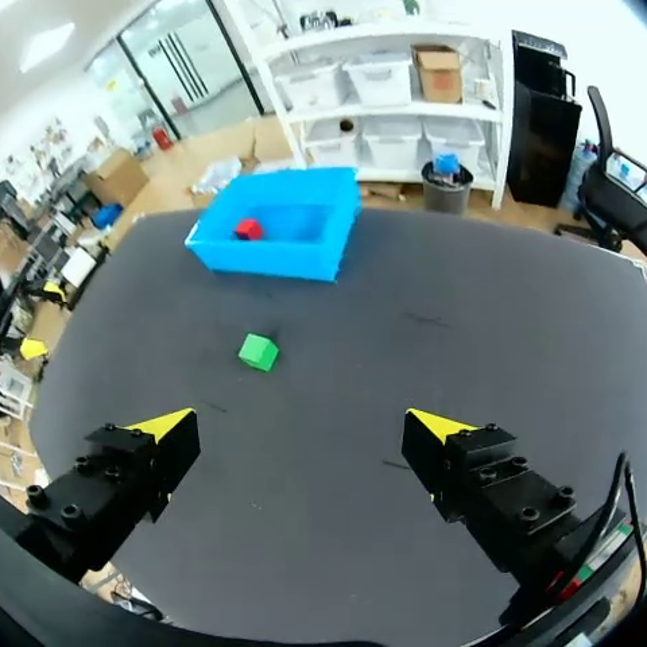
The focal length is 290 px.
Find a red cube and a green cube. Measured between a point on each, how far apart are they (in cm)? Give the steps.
Red cube: at (250, 229), depth ≈ 41.5 cm
Green cube: at (258, 351), depth ≈ 30.6 cm
Gap in the image plane ≈ 17.3 cm
Depth gap = 41.5 − 30.6 = 10.9 cm
Total distance = √(gap in the image plane² + depth gap²) = √(17.3² + 10.9²) = 20.4 cm
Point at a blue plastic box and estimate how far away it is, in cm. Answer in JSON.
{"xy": [306, 209], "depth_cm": 44.6}
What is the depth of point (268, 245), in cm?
33.0
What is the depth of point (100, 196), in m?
2.67
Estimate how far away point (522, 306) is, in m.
0.27
